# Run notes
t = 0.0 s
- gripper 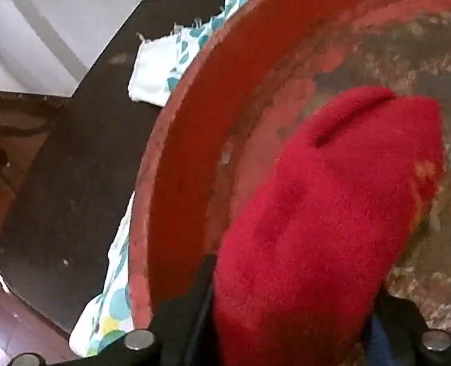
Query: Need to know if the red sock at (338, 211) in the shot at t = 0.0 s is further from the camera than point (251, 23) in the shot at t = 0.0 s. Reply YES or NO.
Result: NO.
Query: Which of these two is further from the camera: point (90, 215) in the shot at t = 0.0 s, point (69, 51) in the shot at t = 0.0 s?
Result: Point (69, 51) in the shot at t = 0.0 s.
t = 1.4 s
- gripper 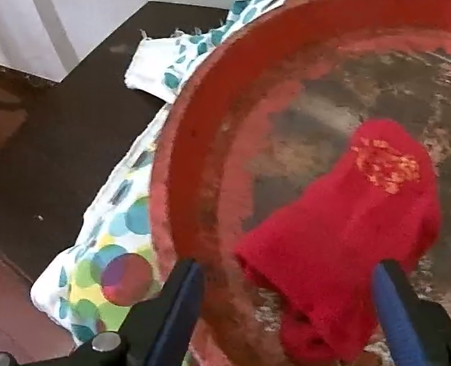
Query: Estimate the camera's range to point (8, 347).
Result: 82.3 centimetres.
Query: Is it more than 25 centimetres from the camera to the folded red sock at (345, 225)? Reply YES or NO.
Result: NO.
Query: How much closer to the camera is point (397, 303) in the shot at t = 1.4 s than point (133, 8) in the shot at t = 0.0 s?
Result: 58.0 centimetres.
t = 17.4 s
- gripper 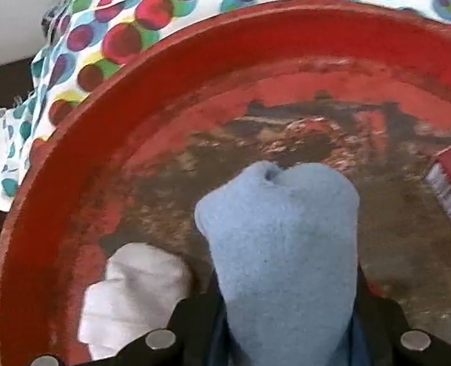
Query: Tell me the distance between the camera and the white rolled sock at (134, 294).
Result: 15.4 centimetres.
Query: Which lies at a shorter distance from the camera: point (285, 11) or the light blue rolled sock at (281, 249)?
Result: The light blue rolled sock at (281, 249).
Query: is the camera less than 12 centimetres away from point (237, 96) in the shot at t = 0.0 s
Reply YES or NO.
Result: NO.
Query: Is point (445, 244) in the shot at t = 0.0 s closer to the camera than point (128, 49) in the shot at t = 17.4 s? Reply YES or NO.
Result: YES.
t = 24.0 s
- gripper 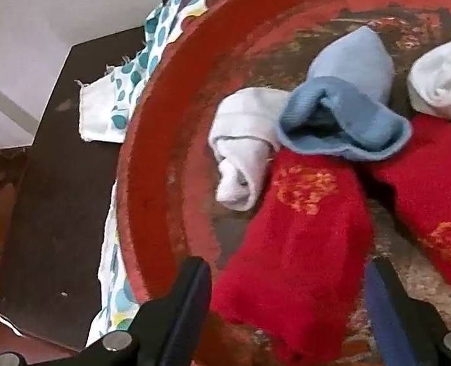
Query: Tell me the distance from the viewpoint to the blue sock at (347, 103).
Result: 16.0 centimetres.
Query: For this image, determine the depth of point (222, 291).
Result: 17.5 centimetres.
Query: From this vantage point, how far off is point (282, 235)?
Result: 17.3 centimetres.
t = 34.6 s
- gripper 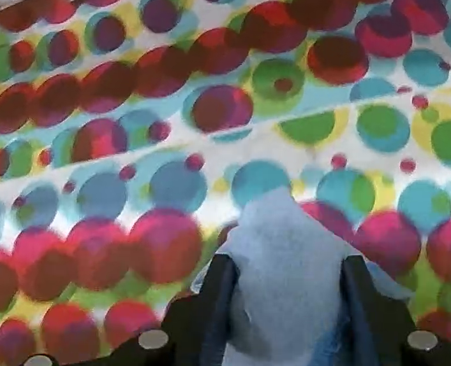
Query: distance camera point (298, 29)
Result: 18.4 centimetres.
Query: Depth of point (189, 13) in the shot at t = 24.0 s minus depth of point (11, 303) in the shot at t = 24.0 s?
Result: -17.1 centimetres.
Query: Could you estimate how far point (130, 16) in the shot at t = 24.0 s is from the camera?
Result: 59.8 centimetres.
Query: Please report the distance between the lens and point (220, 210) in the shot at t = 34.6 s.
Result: 15.9 centimetres.
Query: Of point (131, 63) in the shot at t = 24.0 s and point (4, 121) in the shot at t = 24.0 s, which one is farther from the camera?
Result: Point (4, 121) in the shot at t = 24.0 s.
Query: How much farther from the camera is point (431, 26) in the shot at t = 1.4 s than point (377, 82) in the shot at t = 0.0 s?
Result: 8.4 centimetres.
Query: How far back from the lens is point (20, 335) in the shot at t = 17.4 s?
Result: 17.8 centimetres.
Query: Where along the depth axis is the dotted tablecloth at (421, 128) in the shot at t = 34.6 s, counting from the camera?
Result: 15.8 centimetres.
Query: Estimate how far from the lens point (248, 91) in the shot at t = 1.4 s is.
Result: 25.4 centimetres.
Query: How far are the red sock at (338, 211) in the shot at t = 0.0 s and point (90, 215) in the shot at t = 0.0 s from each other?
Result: 37.2 centimetres.
